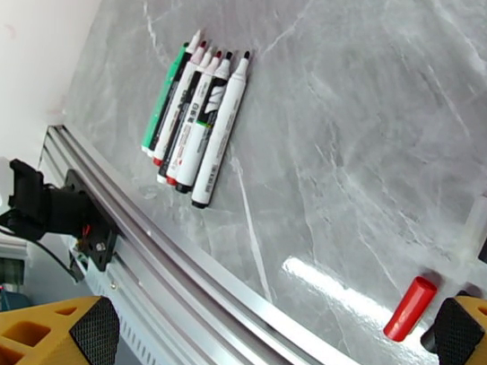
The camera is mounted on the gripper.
Seen from the wrist camera, the aluminium rail at <174, 269> is offset from the fingertips by 0.098 m to the left.
Moving straight along its axis, the tool tip reaches the level of the aluminium rail at <174, 269> after 0.188 m.
